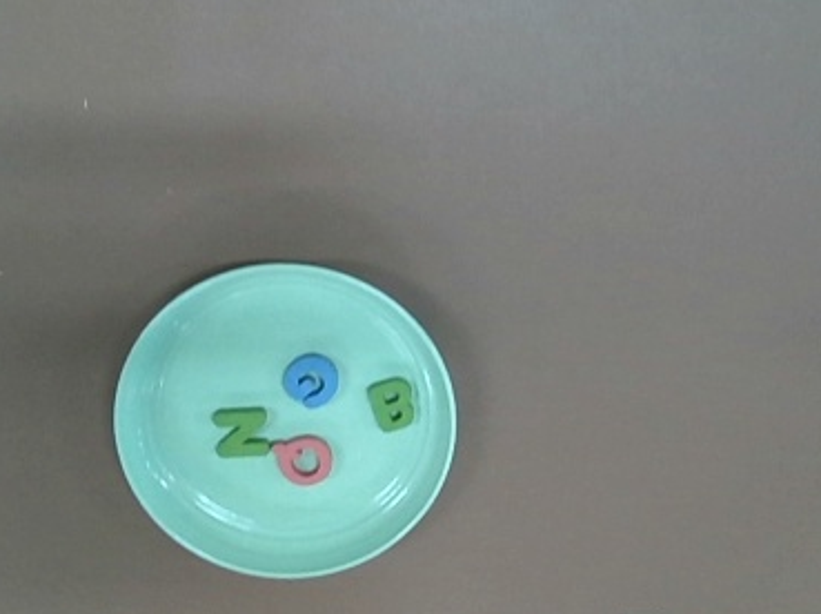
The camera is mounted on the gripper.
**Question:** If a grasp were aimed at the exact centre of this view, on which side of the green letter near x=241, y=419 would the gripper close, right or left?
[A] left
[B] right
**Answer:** [B]

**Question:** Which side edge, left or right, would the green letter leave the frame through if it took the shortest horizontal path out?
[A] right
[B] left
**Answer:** [B]

